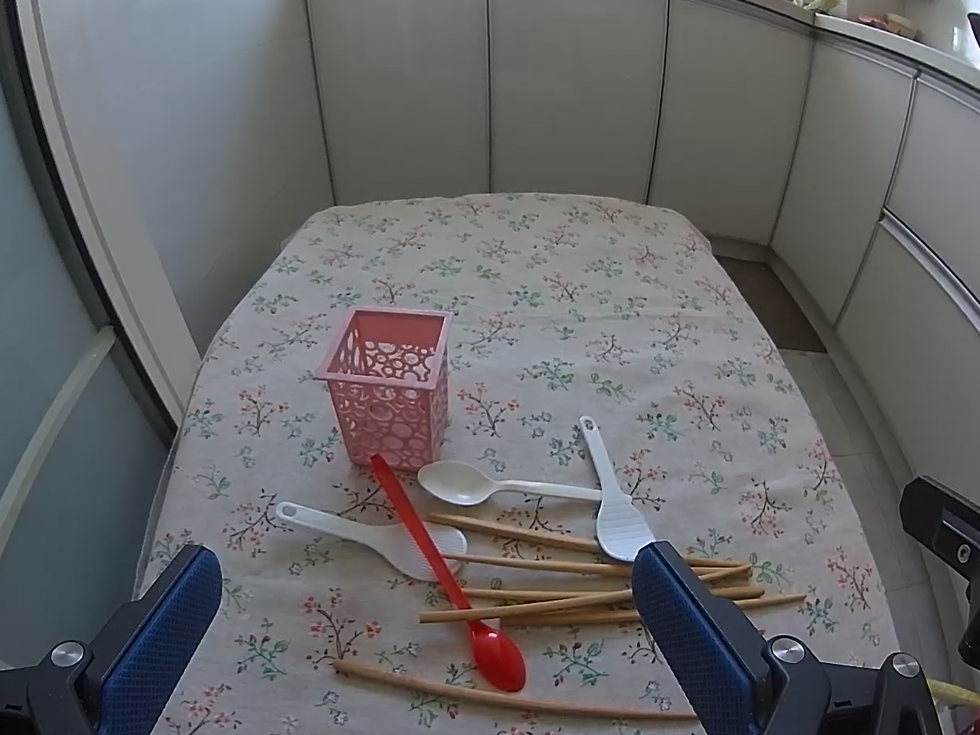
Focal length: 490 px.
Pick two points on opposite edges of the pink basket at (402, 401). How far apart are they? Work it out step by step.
Real size ≈ 10.5 cm
Opposite edges: (377, 452), (386, 309)
Apparent size = √((386 − 377)² + (452 − 309)²) = 143 px
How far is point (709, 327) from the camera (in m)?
0.489
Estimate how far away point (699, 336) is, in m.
0.478
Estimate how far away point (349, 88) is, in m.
0.967
